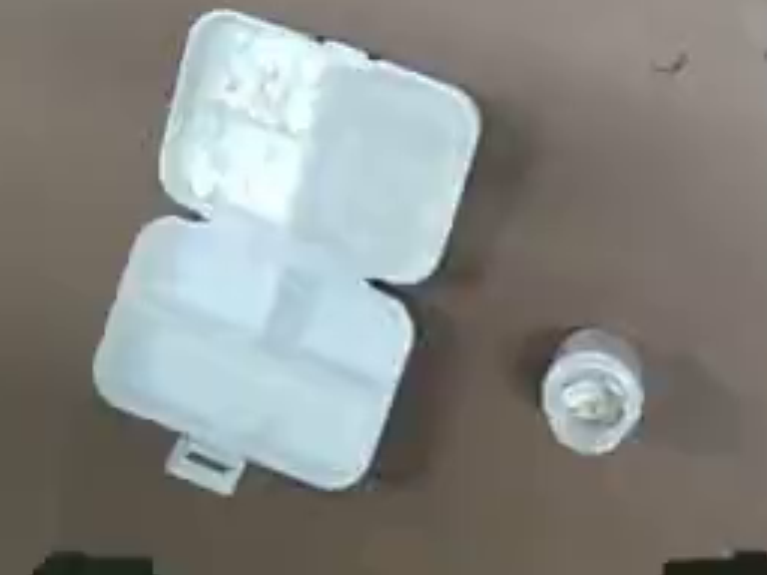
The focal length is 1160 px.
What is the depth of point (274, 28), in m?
0.404
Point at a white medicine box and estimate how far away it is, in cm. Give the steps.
Position in the image: (313, 157)
Edges: (214, 491), (345, 45)
Size in pixels = sqrt((345 - 214)^2 + (491 - 45)^2) = 465 px
Real size: about 16.5 cm
Depth = focal length * real size / size in pixels = 1160 * 16.5 / 465 = 41.2 cm
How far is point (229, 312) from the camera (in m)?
0.428
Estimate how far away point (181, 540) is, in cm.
45.9
